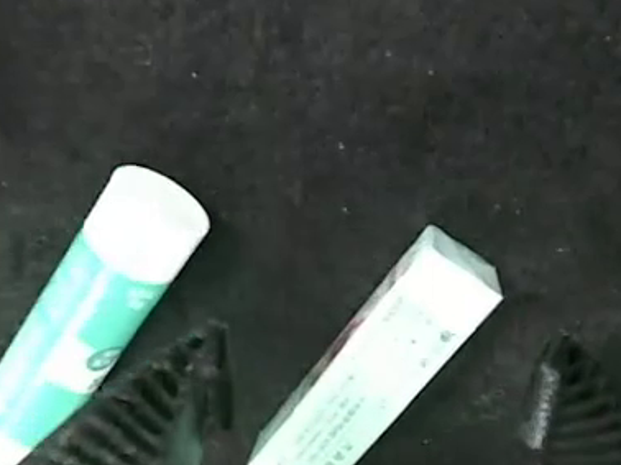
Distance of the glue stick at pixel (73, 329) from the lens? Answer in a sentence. Measured from the camera, the glue stick at pixel (73, 329) is 14.5 centimetres away.
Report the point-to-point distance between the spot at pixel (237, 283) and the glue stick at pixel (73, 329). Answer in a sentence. Between the spot at pixel (237, 283) and the glue stick at pixel (73, 329), the distance is 3.4 centimetres.
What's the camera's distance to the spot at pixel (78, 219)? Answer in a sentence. The camera sees the spot at pixel (78, 219) at a depth of 15.6 centimetres.
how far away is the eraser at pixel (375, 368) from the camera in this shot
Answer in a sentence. The photo places the eraser at pixel (375, 368) at a depth of 13.7 centimetres.
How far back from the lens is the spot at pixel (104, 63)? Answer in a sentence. The spot at pixel (104, 63) lies at roughly 14.4 centimetres from the camera.
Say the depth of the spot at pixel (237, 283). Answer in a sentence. The spot at pixel (237, 283) has a depth from the camera of 15.5 centimetres.
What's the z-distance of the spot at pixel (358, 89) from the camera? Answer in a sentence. The z-distance from the camera to the spot at pixel (358, 89) is 13.8 centimetres.
